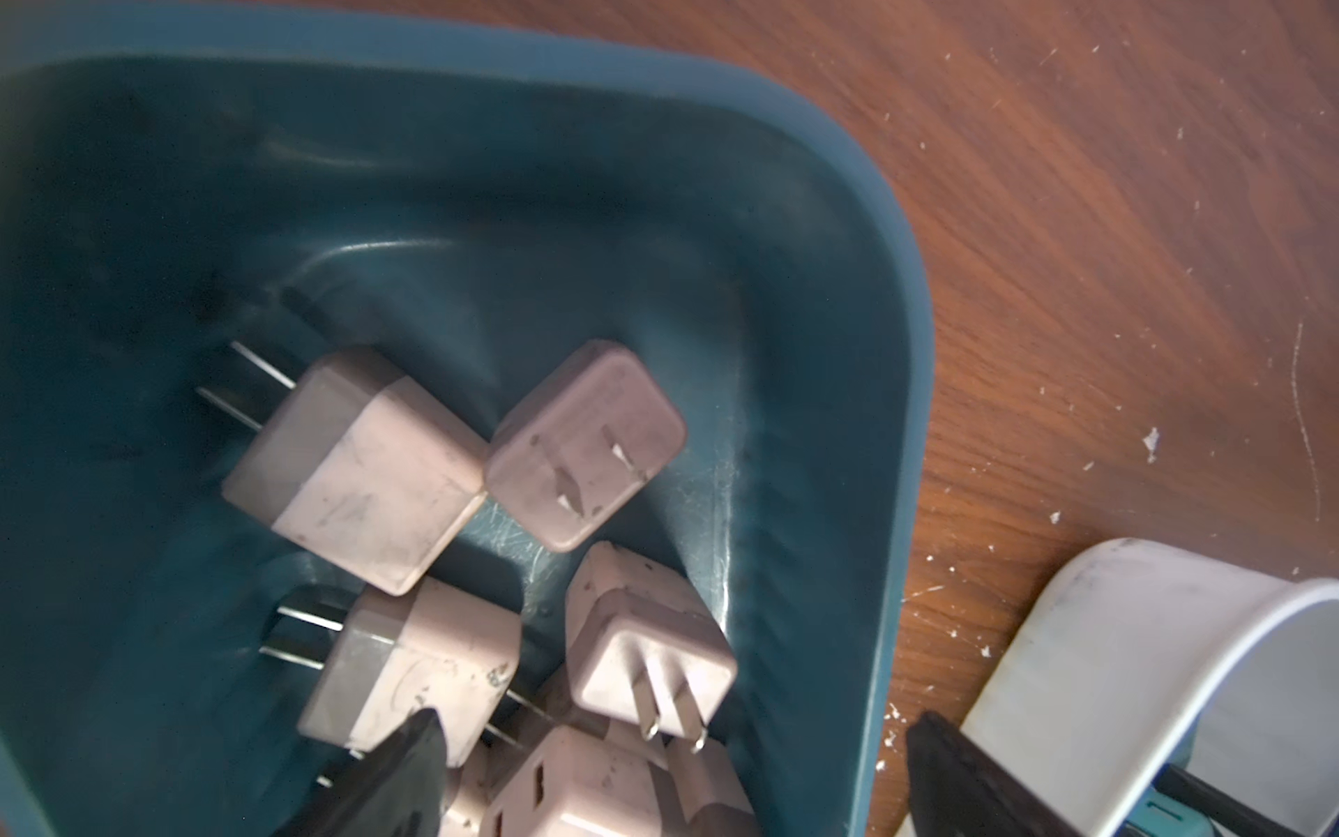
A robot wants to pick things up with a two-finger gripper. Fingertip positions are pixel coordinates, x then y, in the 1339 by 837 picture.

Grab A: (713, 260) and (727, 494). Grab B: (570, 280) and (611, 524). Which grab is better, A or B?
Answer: B

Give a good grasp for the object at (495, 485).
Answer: [[423, 391], [700, 446]]

